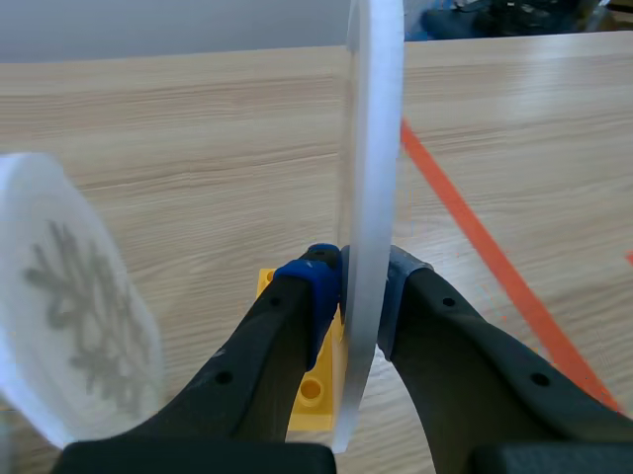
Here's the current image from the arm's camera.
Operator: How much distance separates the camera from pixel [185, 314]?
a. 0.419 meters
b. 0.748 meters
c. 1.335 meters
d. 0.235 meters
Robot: d
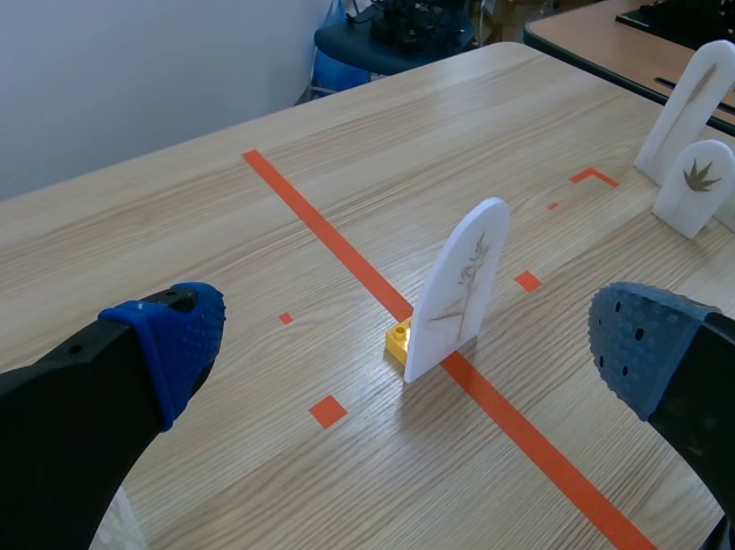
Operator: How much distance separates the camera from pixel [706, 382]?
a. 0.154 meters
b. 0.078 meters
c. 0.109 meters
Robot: b
